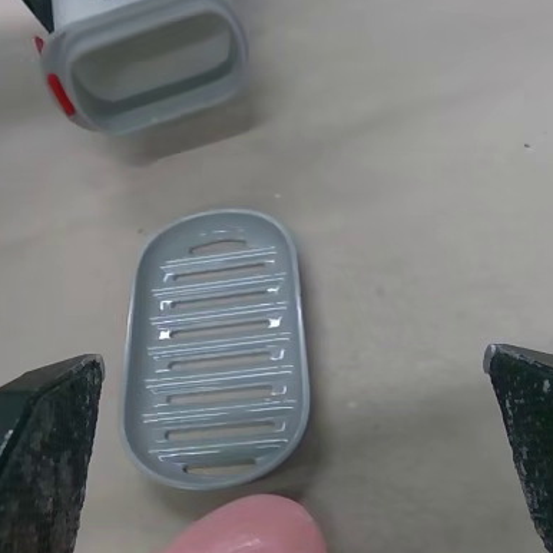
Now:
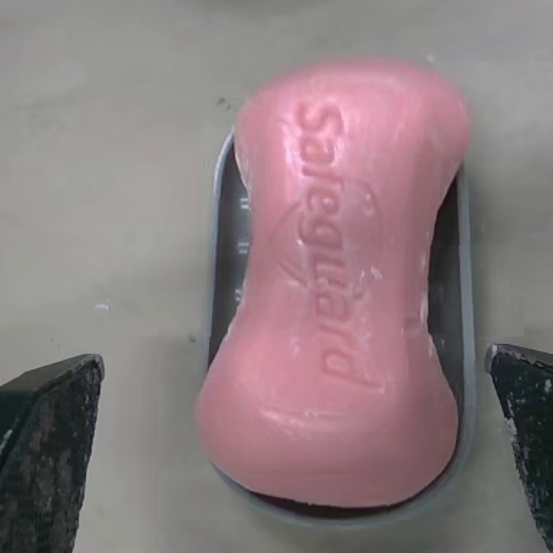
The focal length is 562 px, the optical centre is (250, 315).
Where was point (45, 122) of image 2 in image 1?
[15, 255]
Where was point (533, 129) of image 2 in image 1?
[341, 228]
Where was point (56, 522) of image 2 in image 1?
on the gripper
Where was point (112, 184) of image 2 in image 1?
[63, 289]
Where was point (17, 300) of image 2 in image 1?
out of view
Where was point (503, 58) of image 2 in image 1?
[320, 190]
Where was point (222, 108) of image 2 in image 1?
[140, 235]
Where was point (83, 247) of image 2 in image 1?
[41, 331]
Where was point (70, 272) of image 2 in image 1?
[30, 349]
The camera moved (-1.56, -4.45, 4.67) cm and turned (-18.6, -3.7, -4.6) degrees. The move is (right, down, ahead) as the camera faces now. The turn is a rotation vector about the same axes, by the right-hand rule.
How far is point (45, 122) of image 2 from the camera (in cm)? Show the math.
In image 1: (15, 255)
Lens distortion: small
With the camera's turn undone = (15, 255) rotated by (18.6, 3.7, 4.6) degrees = (50, 41)
Shift in y = 41 - 122 = -81 px
Pixels from centre = 41 - 315 = -274 px
Depth = (focal length · move down - pixels from centre · move ahead) / shift = (562 · (-4.45) - (-274) · 4.67) / (-81) = (-2500.9 - (-1279.58)) / (-81) = -1221.32 / (-81) = 15.1 cm
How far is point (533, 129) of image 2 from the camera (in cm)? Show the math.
In image 1: (341, 228)
Lens distortion: small
With the camera's turn undone = (341, 228) rotated by (18.6, 3.7, 4.6) degrees = (407, 32)
Shift in x = 407 - 533 = -126 px
Pixels from centre = 407 - 250 = 157 px
Depth = (focal length · move right - pixels from centre · move ahead) / shift = (562 · (-1.56) - 157 · 4.67) / (-126) = (-876.72 - 733.19) / (-126) = -1609.91 / (-126) = 12.8 cm
